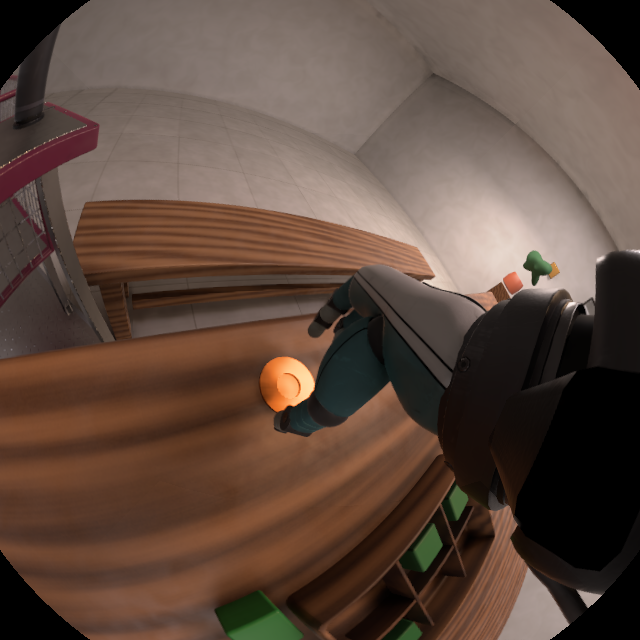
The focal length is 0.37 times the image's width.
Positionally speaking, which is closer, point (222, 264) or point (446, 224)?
point (222, 264)

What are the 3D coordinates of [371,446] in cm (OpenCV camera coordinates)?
(5.5, 13.6, 22.6)

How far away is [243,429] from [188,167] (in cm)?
202.1

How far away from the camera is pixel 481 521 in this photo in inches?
8.24

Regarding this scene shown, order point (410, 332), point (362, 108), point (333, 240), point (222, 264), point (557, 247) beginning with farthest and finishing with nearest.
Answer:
point (362, 108)
point (557, 247)
point (333, 240)
point (222, 264)
point (410, 332)

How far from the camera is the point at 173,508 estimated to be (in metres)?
0.105

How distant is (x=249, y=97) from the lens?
2.746 meters

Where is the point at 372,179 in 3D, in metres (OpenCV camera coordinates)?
(1.102, -2.948, 4.305)

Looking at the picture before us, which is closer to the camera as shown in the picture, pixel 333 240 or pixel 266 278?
pixel 333 240

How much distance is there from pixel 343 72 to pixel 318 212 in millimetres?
3756

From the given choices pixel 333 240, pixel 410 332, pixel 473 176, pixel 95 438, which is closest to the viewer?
pixel 410 332

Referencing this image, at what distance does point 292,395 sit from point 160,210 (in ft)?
2.379

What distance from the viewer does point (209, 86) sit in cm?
222.6

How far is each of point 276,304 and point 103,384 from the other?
1169 mm

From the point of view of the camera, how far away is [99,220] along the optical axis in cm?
42.6

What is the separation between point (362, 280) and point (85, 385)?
203 millimetres

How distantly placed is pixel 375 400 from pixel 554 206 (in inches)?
180.91

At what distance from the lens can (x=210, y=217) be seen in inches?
26.73

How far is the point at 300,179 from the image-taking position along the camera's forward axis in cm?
228.5

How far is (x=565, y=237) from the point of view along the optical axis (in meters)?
2.137

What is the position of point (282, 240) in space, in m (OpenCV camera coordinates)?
(-0.137, -0.290, 0.827)

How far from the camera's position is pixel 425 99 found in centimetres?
323.5

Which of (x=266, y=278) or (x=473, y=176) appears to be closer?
(x=266, y=278)
